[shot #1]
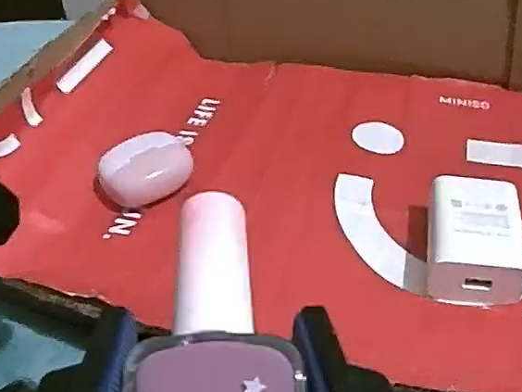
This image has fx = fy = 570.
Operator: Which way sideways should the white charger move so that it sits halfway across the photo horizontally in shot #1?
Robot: left
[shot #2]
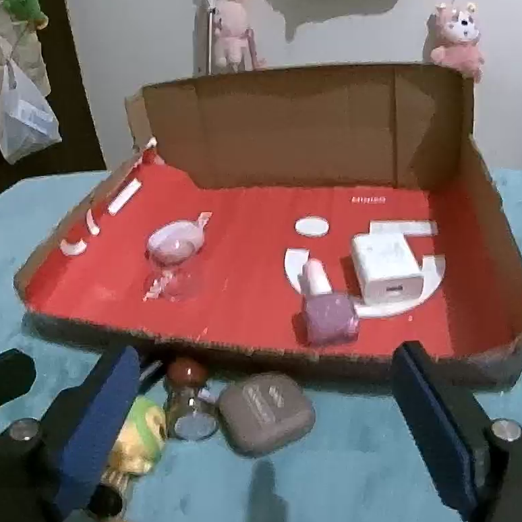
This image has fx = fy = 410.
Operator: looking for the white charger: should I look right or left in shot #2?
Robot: right
